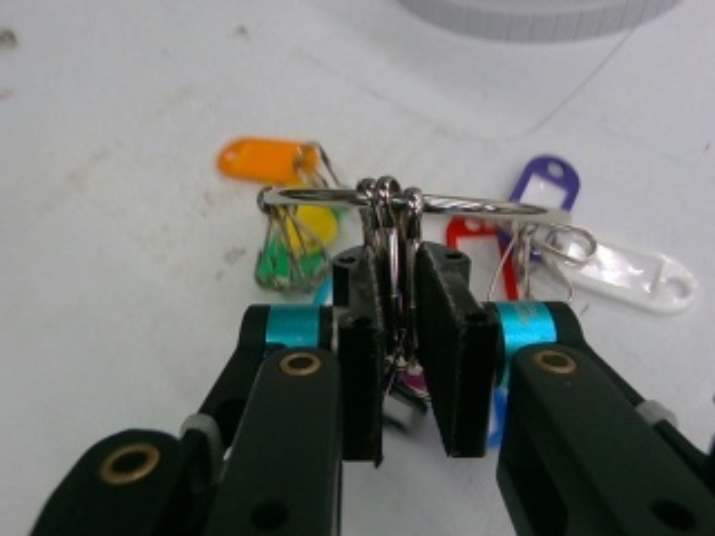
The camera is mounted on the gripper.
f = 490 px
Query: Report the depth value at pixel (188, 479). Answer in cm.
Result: 5.5 centimeters
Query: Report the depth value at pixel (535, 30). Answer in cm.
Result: 22.4 centimeters
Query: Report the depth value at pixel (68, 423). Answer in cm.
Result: 16.3 centimeters
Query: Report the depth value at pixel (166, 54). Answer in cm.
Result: 26.0 centimeters
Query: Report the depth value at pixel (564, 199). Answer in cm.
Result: 18.3 centimeters
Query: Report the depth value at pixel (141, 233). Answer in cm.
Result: 20.0 centimeters
